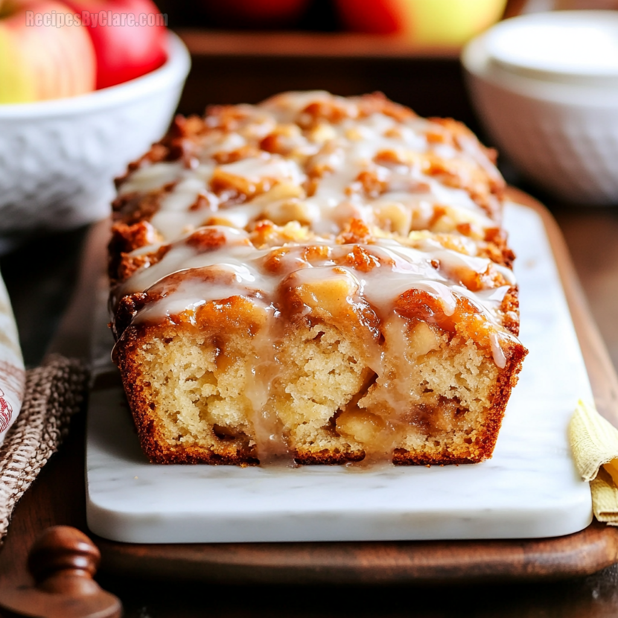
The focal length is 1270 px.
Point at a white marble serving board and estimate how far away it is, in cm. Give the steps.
Position in the image: (372, 493)
Opposite edges: (90, 519), (591, 397)
Span in pixels = √((591 − 90)² + (519 − 397)²) = 516 px
Physical span ≈ 14.5 cm
Distance = focal length × physical span / span in pixels = 1270 × 14.5 / 516 = 35.7 cm
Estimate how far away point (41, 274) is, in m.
0.521
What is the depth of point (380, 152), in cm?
45.3
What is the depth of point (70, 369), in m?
0.415
